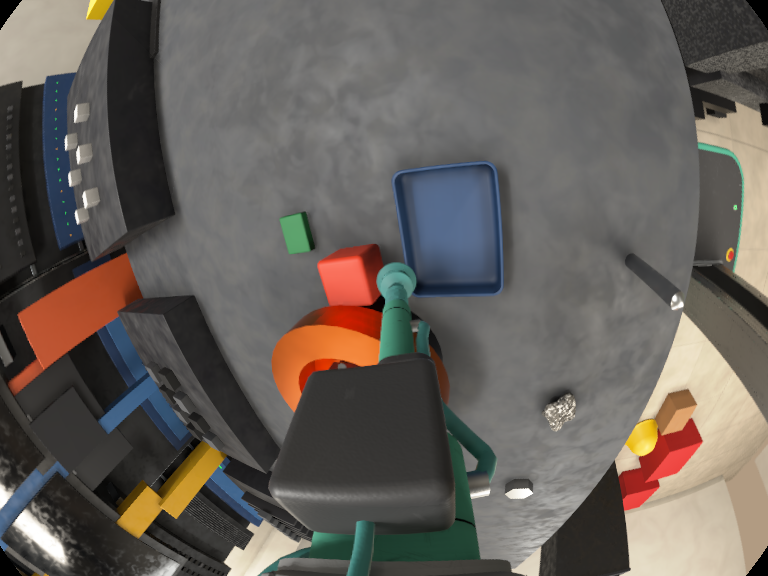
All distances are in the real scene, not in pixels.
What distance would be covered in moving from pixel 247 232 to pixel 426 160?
0.806ft

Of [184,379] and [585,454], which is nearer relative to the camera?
[585,454]

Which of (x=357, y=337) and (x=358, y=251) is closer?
(x=357, y=337)

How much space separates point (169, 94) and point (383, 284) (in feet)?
1.543

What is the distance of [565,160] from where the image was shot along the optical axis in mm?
193

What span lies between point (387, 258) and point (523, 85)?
0.718 feet

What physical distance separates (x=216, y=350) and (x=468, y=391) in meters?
0.467

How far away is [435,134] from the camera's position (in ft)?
0.729

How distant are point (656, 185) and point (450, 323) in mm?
271

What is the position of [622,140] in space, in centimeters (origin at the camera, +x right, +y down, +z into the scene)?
(21.8, -13.5, 16.2)

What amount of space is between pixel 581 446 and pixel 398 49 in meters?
0.578

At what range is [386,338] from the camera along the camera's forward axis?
0.455ft

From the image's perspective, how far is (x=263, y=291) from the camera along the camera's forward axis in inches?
14.56

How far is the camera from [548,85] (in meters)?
0.168

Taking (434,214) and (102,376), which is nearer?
(434,214)

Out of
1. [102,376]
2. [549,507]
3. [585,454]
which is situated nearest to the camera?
[585,454]

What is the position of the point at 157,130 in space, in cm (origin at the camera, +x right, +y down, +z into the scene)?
(-38.7, -26.9, 31.0)

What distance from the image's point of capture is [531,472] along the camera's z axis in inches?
14.68

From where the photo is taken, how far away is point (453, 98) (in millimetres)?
202

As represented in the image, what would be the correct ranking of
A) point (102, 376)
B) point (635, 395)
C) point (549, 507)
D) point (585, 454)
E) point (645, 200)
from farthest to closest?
point (102, 376), point (549, 507), point (585, 454), point (635, 395), point (645, 200)

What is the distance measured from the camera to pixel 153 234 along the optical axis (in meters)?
0.420

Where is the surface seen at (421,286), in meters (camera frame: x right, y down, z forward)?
(0.038, -0.002, 0.282)

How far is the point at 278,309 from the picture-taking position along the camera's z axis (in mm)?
375
